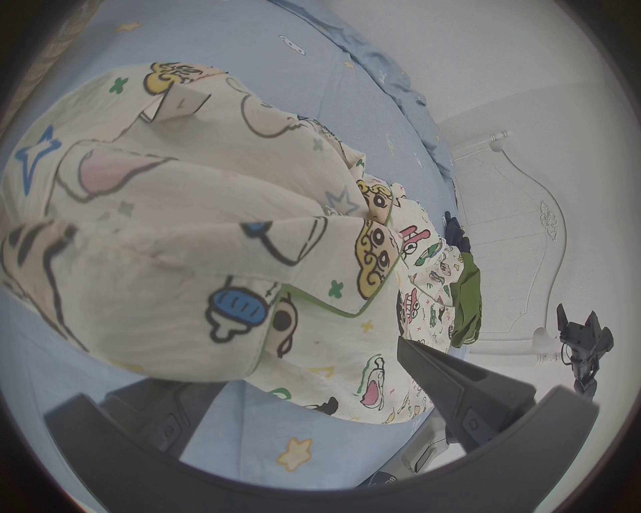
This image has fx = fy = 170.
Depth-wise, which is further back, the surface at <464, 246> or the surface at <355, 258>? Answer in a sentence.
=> For the surface at <464, 246> versus the surface at <355, 258>, the deeper object is the surface at <464, 246>.
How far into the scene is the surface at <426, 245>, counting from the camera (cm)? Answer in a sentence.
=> From the lens, the surface at <426, 245> is about 15.9 cm away.
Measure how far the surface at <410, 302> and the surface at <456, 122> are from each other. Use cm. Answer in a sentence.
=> The straight-line distance between the surface at <410, 302> and the surface at <456, 122> is 186.4 cm.
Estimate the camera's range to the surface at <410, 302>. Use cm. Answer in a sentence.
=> From where the picture was taken, the surface at <410, 302> is about 22.0 cm away.
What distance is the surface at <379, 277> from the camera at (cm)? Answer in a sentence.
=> Along the camera's viewing axis, the surface at <379, 277> is 9.2 cm out.
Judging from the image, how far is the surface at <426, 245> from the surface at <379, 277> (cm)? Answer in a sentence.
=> The 3D distance between the surface at <426, 245> and the surface at <379, 277> comes to 10.3 cm.
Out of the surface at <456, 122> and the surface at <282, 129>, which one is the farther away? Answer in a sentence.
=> Comparing how far the surface at <456, 122> and the surface at <282, 129> are from the camera, the farther is the surface at <456, 122>.
